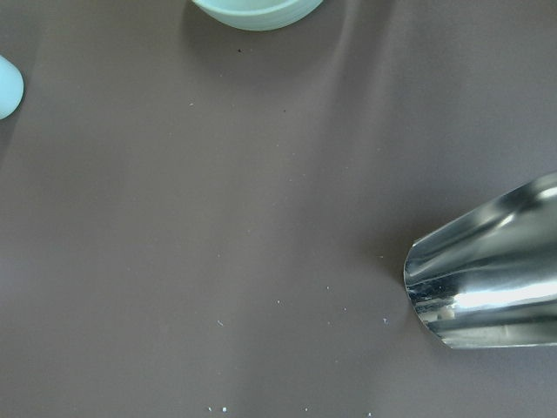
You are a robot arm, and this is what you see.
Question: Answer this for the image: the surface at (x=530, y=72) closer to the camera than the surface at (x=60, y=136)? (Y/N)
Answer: Y

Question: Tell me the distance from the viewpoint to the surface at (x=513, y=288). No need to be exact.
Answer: approximately 25 cm

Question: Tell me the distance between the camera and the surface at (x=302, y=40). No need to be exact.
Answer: approximately 32 cm

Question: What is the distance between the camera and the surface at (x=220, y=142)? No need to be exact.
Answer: approximately 32 cm

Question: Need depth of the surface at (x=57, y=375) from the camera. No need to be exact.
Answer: approximately 32 cm

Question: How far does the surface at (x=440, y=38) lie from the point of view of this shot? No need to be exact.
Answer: approximately 30 cm

